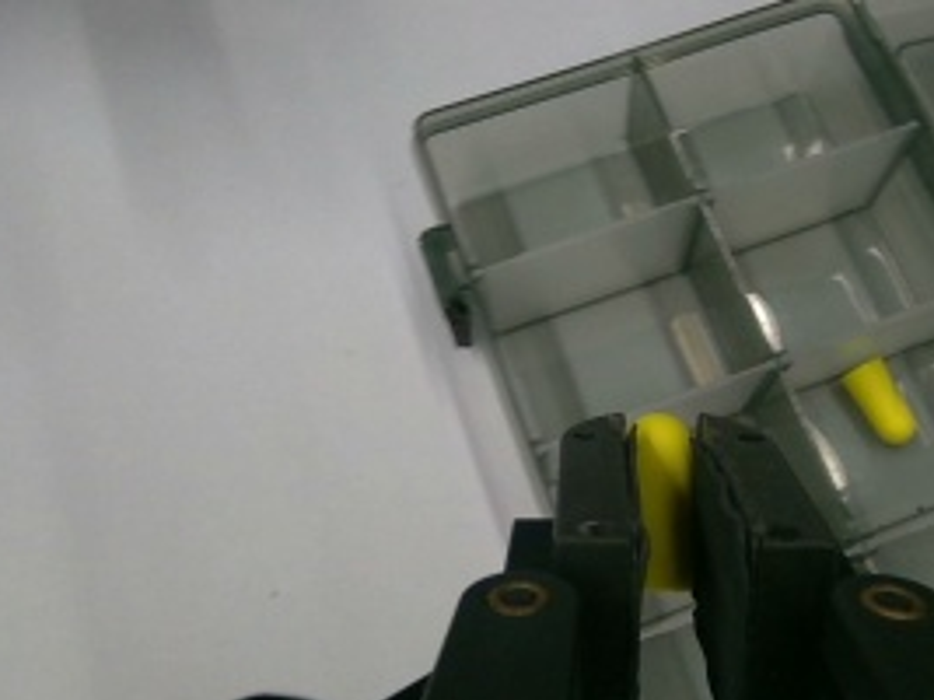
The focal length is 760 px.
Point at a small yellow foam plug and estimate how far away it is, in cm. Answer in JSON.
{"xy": [662, 435], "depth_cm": 9.1}
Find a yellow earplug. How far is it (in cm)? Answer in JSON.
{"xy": [869, 383], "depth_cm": 21.4}
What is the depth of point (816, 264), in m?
0.237
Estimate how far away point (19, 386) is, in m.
0.231
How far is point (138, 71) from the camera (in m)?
0.260
